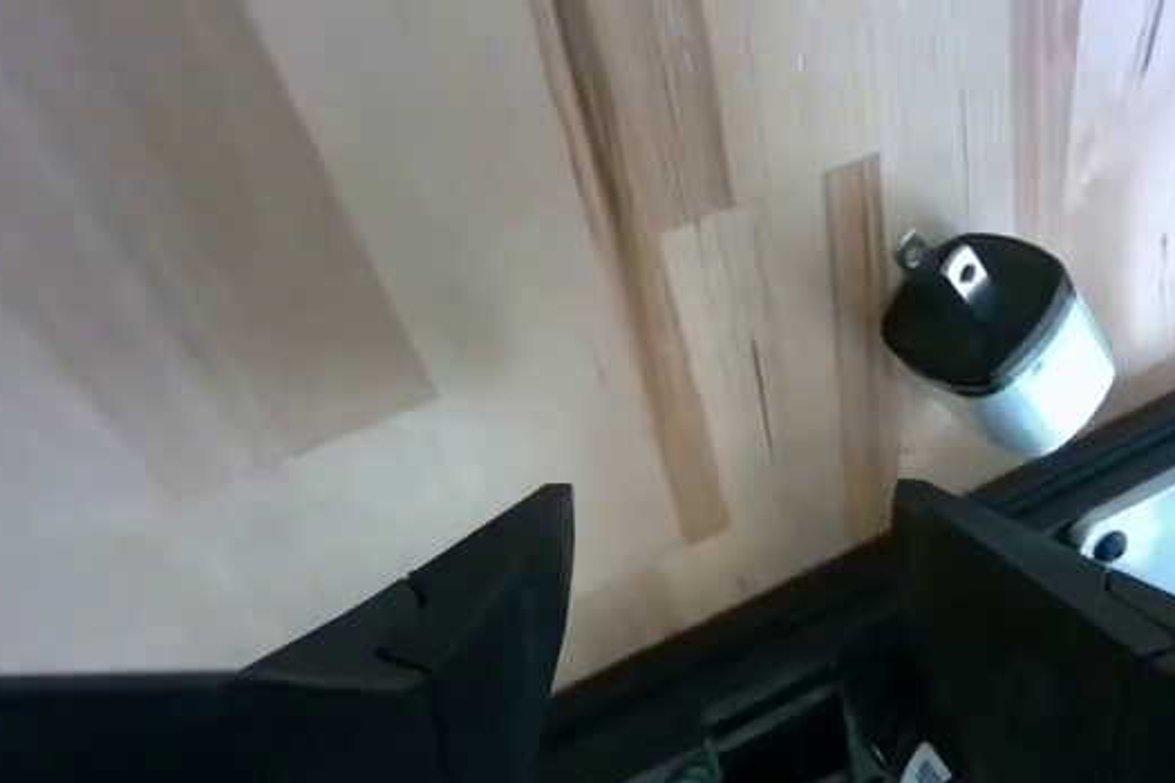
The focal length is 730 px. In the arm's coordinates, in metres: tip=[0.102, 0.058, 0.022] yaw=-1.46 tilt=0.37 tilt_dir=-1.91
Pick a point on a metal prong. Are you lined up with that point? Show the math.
Metal prong: pixel (963, 269)
Where the gripper would land: (671, 403)
Offset right in the picture ≈ 0.047 m
Offset up in the picture ≈ 0.028 m
Picture right, in the arm's axes = (cos(yaw), sin(yaw)) = (cos(-1.46), sin(-1.46)) = (0.111, -0.994)
Picture up, in the arm's axes = (-sin(yaw), cos(yaw)) = (0.994, 0.111)
Move = offset right × picture right + offset up × picture up = 0.047 × (0.111, -0.994) + 0.028 × (0.994, 0.111) = (0.033, -0.044) m
Target = tip + move = (0.102, 0.058) + (0.033, -0.044) = (0.135, 0.014) m
Length of the move = √(0.033² + (-0.044)²) = 0.055 m
Lined up (within 0.02 m)? 0.055 ≥ 0.02, so no
